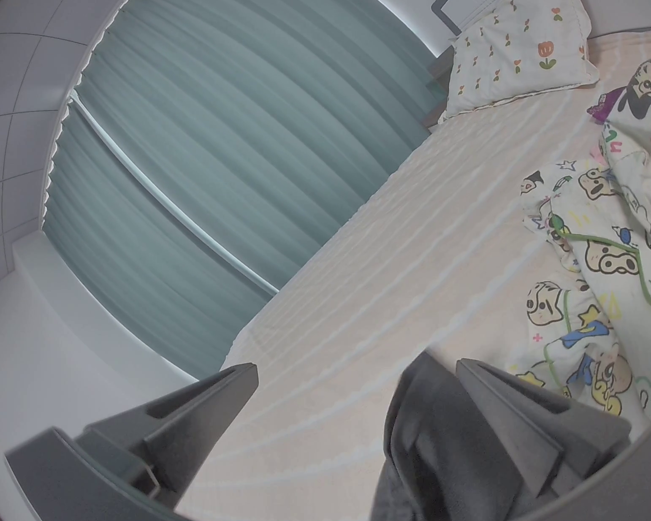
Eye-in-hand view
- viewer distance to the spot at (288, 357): 515 mm
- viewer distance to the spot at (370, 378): 265 mm
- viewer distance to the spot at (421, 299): 286 mm
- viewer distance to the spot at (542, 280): 149 mm
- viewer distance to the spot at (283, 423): 341 mm
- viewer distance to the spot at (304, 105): 1061 mm
